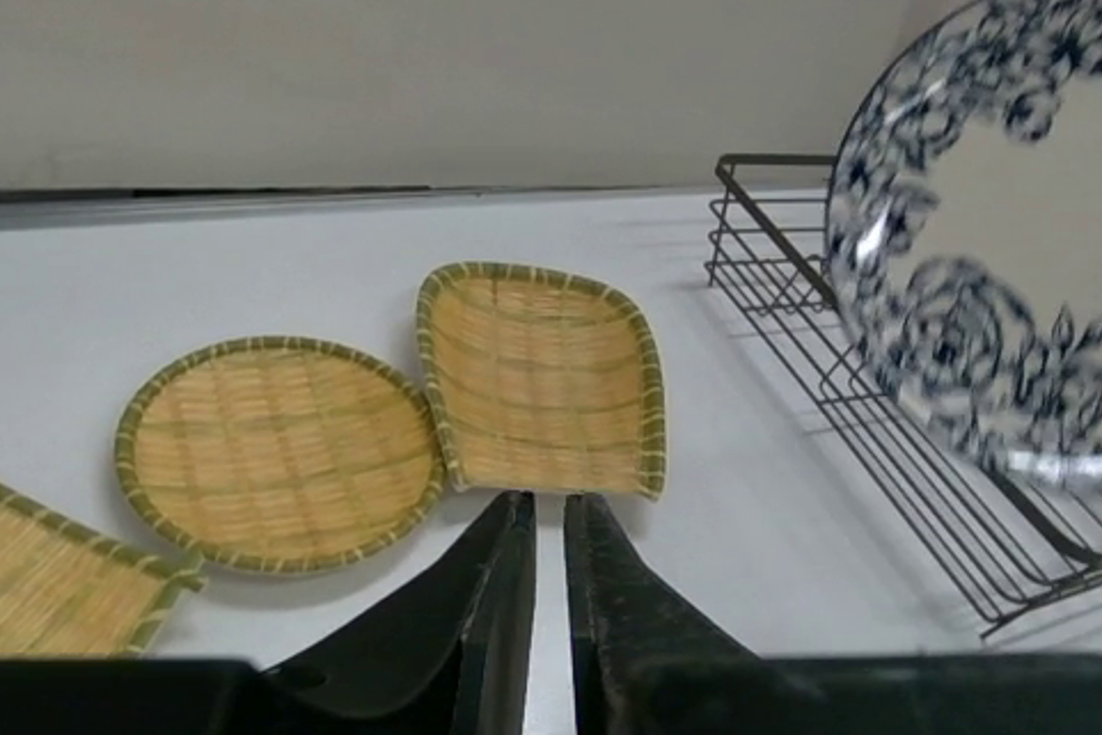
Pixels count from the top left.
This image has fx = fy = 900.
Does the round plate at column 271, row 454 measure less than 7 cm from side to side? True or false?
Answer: False
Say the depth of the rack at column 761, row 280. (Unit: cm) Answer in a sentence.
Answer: I'd say 81.5 cm.
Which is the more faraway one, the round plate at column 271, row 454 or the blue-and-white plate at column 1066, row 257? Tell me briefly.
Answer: the round plate
